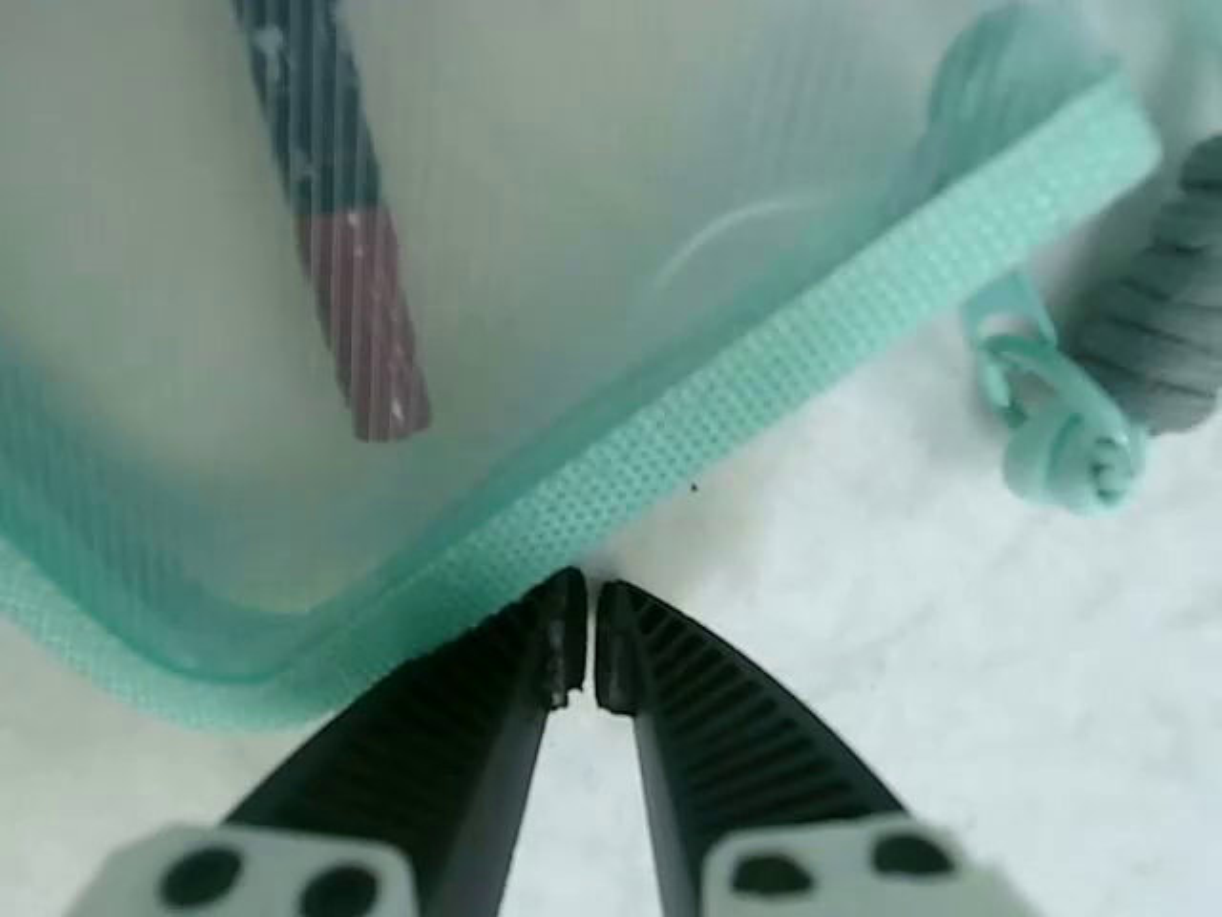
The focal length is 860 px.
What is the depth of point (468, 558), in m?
0.098
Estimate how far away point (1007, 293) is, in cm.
11.8
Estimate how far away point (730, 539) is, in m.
0.130
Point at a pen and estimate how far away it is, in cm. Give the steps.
Pixel: (333, 211)
Opposite edges: (296, 225), (385, 202)
Size in the image = √((385 − 296)² + (225 − 202)²) = 92 px
True size ≈ 1.0 cm
Distance from the camera = focal length × true size ÷ size in the image = 860 × 1.0 ÷ 92 = 9.3 cm
